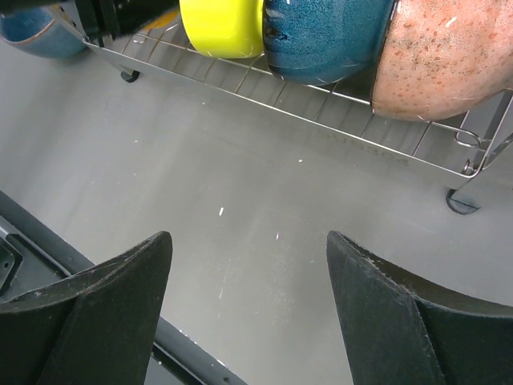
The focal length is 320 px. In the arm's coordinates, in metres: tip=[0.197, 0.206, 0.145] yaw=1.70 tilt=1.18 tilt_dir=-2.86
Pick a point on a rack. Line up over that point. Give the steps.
Rack: at (450, 151)
Spot straight below the gripper: (303, 259)
Offset right in the picture ~ 0.122 m
Offset up in the picture ~ 0.081 m
Picture right, in the arm's axes = (cos(yaw), sin(yaw)) = (cos(1.70), sin(1.70)) = (-0.129, 0.992)
Picture up, in the arm's axes = (-sin(yaw), cos(yaw)) = (-0.992, -0.129)
Move = offset right * picture right + offset up * picture up = 0.122 * (-0.129, 0.992) + 0.081 * (-0.992, -0.129) = (-0.096, 0.111) m
New position = tip + move = (0.197, 0.206) + (-0.096, 0.111) = (0.101, 0.317) m
Distance to move = sqrt((-0.096)**2 + 0.111**2) = 0.147 m
Already lined up (within 0.02 m)? 0.147 >= 0.02, so no
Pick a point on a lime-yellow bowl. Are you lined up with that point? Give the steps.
Lime-yellow bowl: at (223, 28)
Spot straight below the gripper: (303, 259)
Offset right in the picture ~ -0.029 m
Offset up in the picture ~ 0.155 m
Picture right, in the arm's axes = (cos(yaw), sin(yaw)) = (cos(1.70), sin(1.70)) = (-0.129, 0.992)
Picture up, in the arm's axes = (-sin(yaw), cos(yaw)) = (-0.992, -0.129)
Move = offset right * picture right + offset up * picture up = -0.029 * (-0.129, 0.992) + 0.155 * (-0.992, -0.129) = (-0.150, -0.049) m
New position = tip + move = (0.197, 0.206) + (-0.150, -0.049) = (0.047, 0.157) m
Distance to move = sqrt((-0.150)**2 + (-0.049)**2) = 0.158 m
Lined up (within 0.02 m)? 0.158 >= 0.02, so no
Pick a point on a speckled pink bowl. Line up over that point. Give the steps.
Speckled pink bowl: at (446, 59)
Spot straight below the gripper: (303, 259)
Offset right in the picture ~ 0.093 m
Offset up in the picture ~ 0.073 m
Picture right, in the arm's axes = (cos(yaw), sin(yaw)) = (cos(1.70), sin(1.70)) = (-0.129, 0.992)
Picture up, in the arm's axes = (-sin(yaw), cos(yaw)) = (-0.992, -0.129)
Move = offset right * picture right + offset up * picture up = 0.093 * (-0.129, 0.992) + 0.073 * (-0.992, -0.129) = (-0.084, 0.083) m
New position = tip + move = (0.197, 0.206) + (-0.084, 0.083) = (0.113, 0.289) m
Distance to move = sqrt((-0.084)**2 + 0.083**2) = 0.118 m
Already lined up (within 0.02 m)? 0.118 >= 0.02, so no
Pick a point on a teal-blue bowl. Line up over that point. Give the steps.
Teal-blue bowl: at (319, 42)
Spot straight below the gripper: (303, 259)
Offset right in the picture ~ 0.038 m
Offset up in the picture ~ 0.110 m
Picture right, in the arm's axes = (cos(yaw), sin(yaw)) = (cos(1.70), sin(1.70)) = (-0.129, 0.992)
Picture up, in the arm's axes = (-sin(yaw), cos(yaw)) = (-0.992, -0.129)
Move = offset right * picture right + offset up * picture up = 0.038 * (-0.129, 0.992) + 0.110 * (-0.992, -0.129) = (-0.114, 0.024) m
New position = tip + move = (0.197, 0.206) + (-0.114, 0.024) = (0.083, 0.230) m
Distance to move = sqrt((-0.114)**2 + 0.024**2) = 0.116 m
Already lined up (within 0.02 m)? 0.116 >= 0.02, so no
